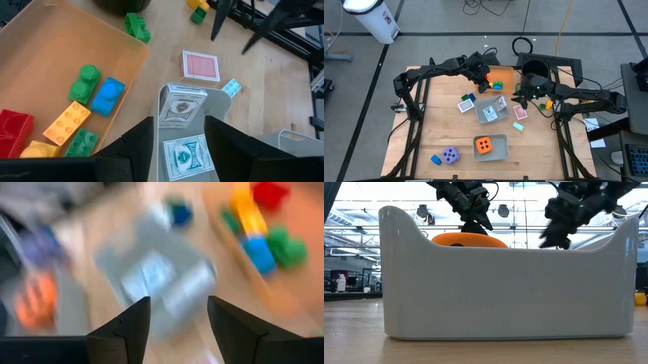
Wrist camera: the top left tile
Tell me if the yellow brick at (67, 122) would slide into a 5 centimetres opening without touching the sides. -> Yes.
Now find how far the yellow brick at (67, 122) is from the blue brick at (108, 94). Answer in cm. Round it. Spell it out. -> Eight centimetres.
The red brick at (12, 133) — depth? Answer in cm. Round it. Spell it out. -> Twenty-one centimetres.
